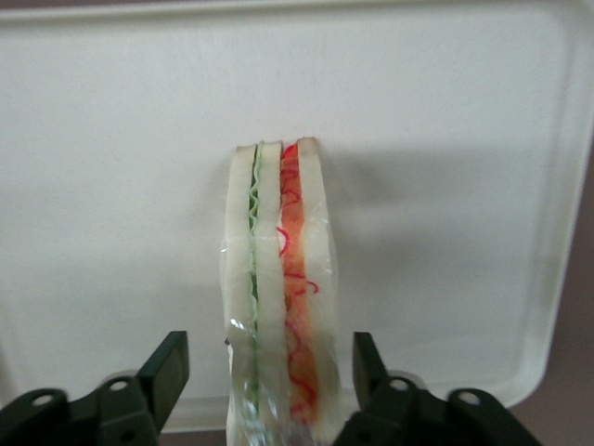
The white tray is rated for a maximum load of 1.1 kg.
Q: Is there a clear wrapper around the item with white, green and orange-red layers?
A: Yes, there is
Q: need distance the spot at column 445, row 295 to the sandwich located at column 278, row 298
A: My estimate is 14 centimeters.
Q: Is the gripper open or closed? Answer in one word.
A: Open
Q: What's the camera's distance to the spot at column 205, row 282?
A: Maybe 23 centimeters.
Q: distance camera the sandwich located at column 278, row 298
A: 15 centimeters or so.
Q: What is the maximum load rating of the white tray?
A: 1.1 kg
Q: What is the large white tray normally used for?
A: Holding or carrying items
